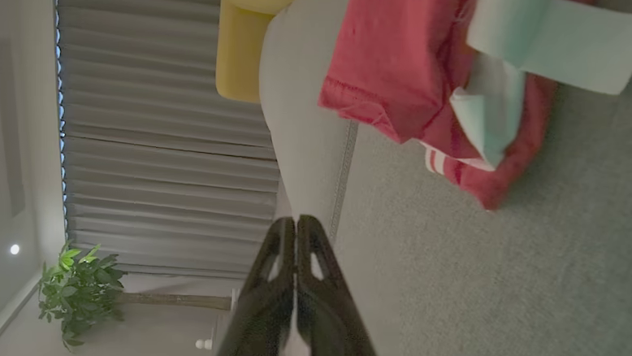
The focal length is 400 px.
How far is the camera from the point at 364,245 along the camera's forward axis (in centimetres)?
32.3

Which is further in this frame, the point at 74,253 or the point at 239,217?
the point at 239,217

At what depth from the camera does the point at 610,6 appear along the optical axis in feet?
0.45

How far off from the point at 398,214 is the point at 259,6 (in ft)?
7.11

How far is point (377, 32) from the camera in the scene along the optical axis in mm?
196

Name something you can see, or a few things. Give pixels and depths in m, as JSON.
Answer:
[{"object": "garment", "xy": [422, 26], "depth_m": 0.157}]

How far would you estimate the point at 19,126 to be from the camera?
10.771 feet

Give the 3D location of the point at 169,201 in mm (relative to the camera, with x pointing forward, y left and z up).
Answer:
(3838, 1435, -225)

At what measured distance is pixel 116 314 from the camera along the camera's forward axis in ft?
10.98

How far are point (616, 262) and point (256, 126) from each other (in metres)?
3.70

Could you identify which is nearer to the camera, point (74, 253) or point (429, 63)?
point (429, 63)

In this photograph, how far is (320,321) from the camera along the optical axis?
0.07 metres

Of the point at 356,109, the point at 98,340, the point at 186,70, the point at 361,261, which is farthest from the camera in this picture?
the point at 186,70

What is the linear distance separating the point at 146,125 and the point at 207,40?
943 millimetres

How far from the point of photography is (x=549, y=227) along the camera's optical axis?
15.1 cm

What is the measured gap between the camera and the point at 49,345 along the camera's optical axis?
293.0 centimetres

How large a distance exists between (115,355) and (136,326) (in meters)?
0.35

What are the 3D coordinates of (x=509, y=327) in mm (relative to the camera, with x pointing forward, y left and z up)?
(162, -78, -60)
